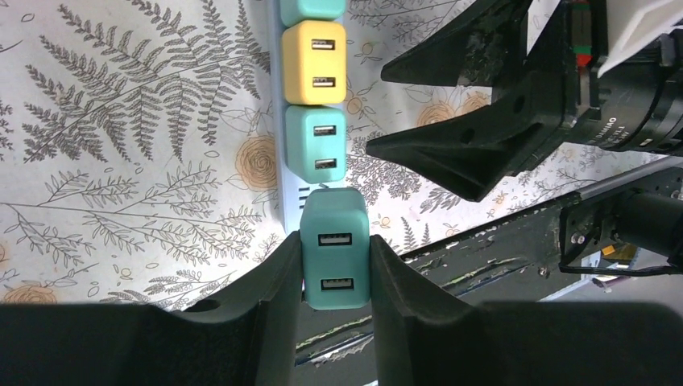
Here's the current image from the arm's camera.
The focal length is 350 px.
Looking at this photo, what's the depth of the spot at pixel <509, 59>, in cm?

It's roughly 21.1 cm from the lens.

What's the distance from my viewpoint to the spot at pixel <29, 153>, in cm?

Roughly 19.9 cm from the viewpoint.

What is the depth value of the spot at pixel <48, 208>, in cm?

That's 21.0 cm.

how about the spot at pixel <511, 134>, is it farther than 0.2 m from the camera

No.

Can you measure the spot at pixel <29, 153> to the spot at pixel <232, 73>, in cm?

That's roughly 12.6 cm.

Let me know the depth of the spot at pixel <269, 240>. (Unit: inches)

Around 10.5 in.

